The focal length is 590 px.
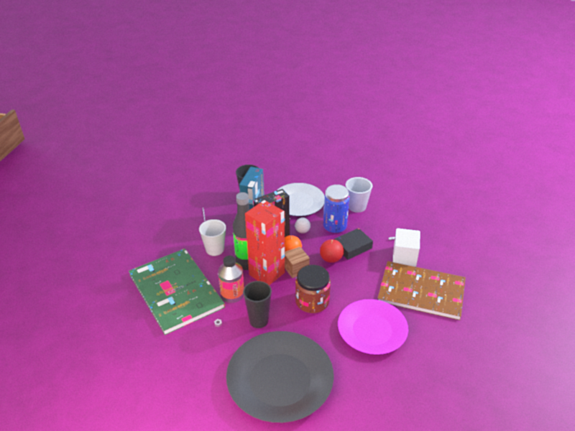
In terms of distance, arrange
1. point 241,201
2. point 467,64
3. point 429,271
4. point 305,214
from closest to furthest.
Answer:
point 241,201, point 429,271, point 305,214, point 467,64

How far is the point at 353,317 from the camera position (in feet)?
4.78

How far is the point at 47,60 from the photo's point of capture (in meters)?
2.59

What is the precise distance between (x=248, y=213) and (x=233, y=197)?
1.346 feet

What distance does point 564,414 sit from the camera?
1.26 m

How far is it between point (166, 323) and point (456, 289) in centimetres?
73.9

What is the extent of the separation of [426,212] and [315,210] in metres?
0.34

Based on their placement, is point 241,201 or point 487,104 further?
point 487,104

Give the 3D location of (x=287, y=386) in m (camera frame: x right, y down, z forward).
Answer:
(0.001, 0.381, 1.312)

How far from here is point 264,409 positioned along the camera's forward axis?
126.2 cm

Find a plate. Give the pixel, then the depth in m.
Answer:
[303, 198], 1.827 m

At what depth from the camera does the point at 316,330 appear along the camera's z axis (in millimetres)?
1439

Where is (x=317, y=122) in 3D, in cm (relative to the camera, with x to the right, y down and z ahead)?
(11.0, -34.4, 218.0)

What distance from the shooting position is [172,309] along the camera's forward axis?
1472mm

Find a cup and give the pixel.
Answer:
(213,236)

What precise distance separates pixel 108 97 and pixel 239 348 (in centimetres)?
137.3

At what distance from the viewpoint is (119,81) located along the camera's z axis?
2.43 metres

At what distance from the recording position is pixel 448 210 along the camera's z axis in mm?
1787

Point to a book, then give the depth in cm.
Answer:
[422, 290], 151.9 cm

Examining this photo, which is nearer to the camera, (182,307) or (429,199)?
(182,307)
